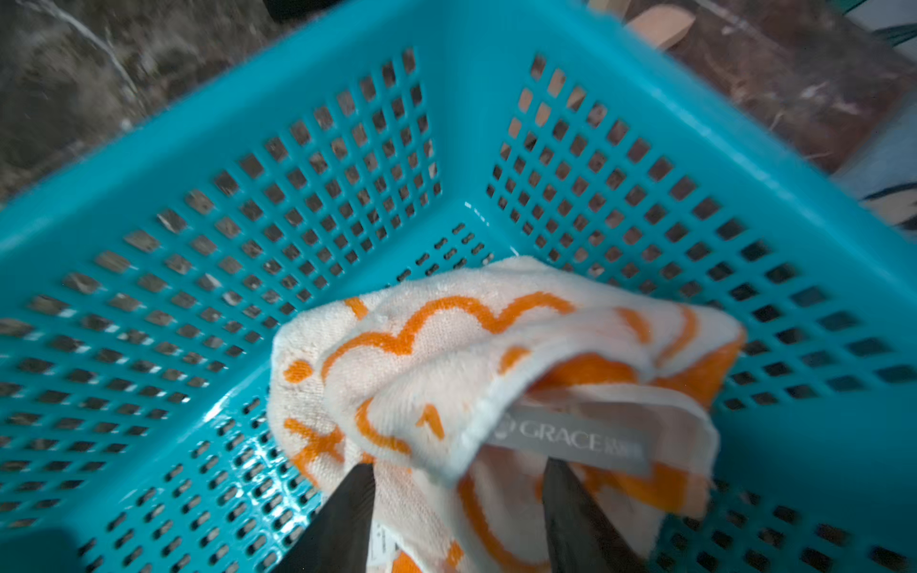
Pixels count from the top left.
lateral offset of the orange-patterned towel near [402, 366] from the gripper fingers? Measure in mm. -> Left: 21 mm.
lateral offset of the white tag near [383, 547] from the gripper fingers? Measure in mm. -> Left: 33 mm.
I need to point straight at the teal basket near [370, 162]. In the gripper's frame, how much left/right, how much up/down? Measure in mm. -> Left: 41 mm, up: 72 mm.
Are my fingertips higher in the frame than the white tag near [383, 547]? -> Yes.
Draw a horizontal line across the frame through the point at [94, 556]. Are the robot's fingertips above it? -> Yes.
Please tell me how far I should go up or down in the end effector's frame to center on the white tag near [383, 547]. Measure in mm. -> Down: 74 mm.
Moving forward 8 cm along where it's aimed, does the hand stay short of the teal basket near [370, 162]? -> Yes.
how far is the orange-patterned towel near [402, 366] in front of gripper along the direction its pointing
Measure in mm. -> 37 mm.
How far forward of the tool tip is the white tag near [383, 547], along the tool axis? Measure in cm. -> 2.0 cm.
